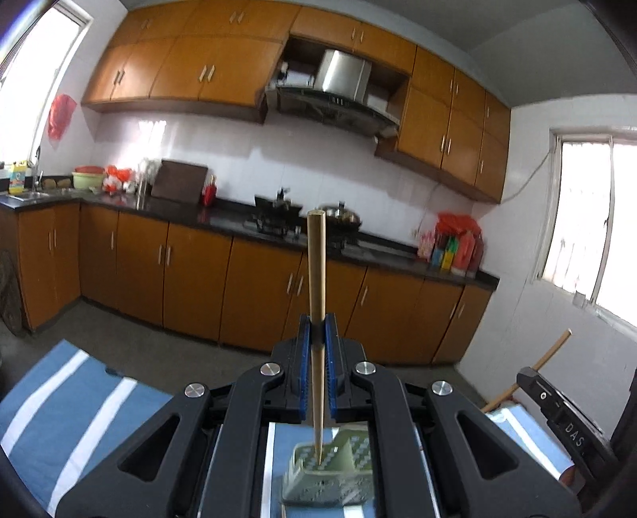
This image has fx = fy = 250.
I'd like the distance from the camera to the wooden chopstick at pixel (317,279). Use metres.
Roughly 0.10m
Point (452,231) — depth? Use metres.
Roughly 1.80m
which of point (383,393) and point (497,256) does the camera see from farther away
Point (497,256)
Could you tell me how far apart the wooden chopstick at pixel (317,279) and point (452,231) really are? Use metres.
Roughly 2.04m
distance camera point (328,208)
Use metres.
Roughly 1.50m
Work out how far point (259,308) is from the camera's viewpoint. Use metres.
Roughly 1.33m
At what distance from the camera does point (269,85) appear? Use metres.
Roughly 1.24m
